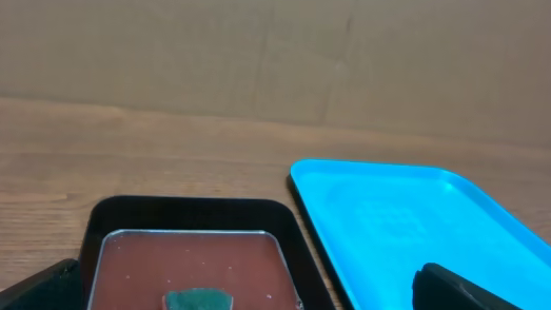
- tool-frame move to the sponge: left: 38mm / down: 133mm / forward: 102mm
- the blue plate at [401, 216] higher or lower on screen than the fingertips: higher
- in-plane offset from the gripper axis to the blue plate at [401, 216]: right: 197mm / down: 191mm
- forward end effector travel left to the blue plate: 294mm
